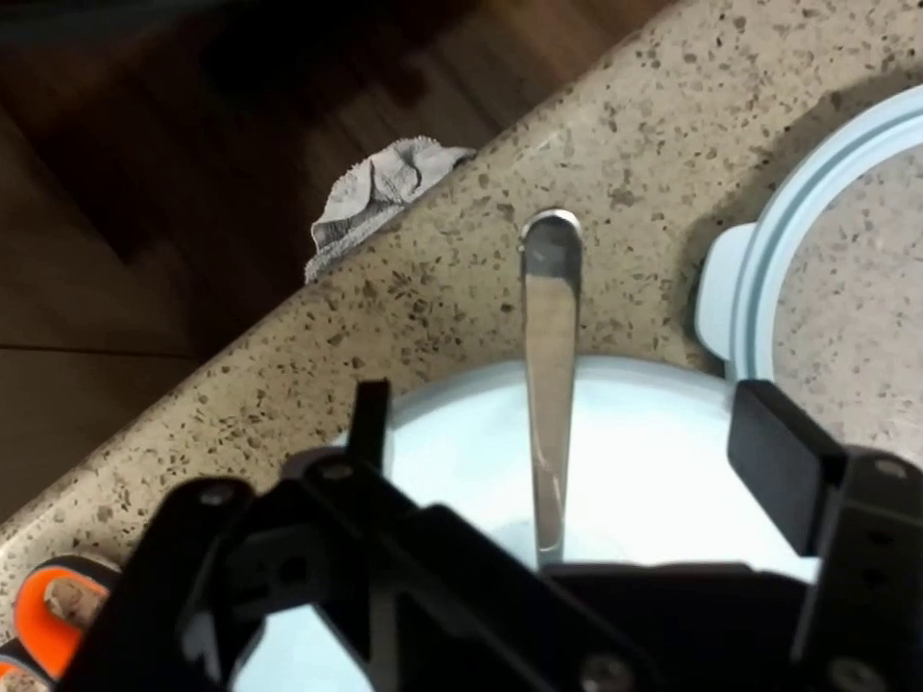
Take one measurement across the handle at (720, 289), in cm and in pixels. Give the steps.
True size: about 4.2 cm
Edges: (710, 351), (732, 227)
Size in pixels = sqrt((732 - 710)^2 + (351 - 227)^2) = 126 px
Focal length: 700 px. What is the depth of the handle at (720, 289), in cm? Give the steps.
Distance from the camera = focal length * true size / size in pixels = 700 * 4.2 / 126 = 23.3 cm
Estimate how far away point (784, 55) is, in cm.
25.1
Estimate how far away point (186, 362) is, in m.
0.946
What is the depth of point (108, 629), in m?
0.084
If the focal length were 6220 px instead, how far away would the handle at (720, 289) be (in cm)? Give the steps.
Distance from the camera = focal length * true size / size in pixels = 6220 * 4.2 / 126 = 207.3 cm
